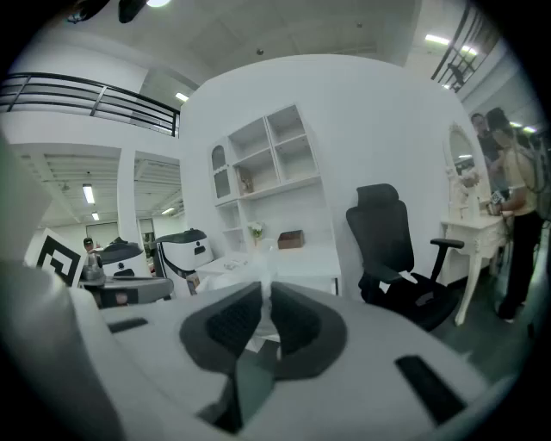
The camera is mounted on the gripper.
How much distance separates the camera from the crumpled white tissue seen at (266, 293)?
Estimated at 10.4cm.
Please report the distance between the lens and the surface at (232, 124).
Looks like 127.9cm.
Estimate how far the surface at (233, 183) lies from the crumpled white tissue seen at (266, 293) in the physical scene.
Somewhere around 109.1cm.
